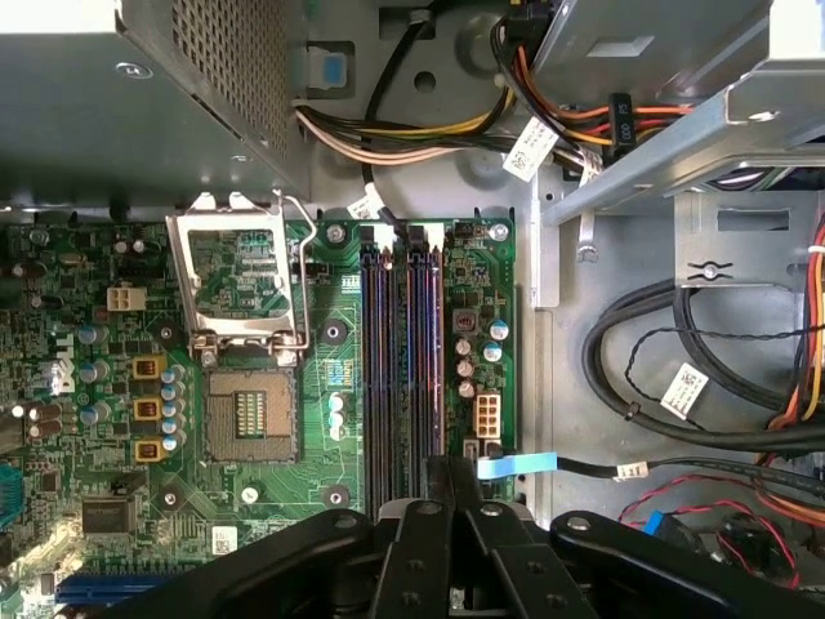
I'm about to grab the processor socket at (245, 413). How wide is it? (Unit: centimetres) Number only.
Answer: 4
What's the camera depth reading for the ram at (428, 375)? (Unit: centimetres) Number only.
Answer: 22
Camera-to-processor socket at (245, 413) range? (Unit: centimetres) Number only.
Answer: 23
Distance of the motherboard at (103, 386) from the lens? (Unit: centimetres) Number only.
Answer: 23
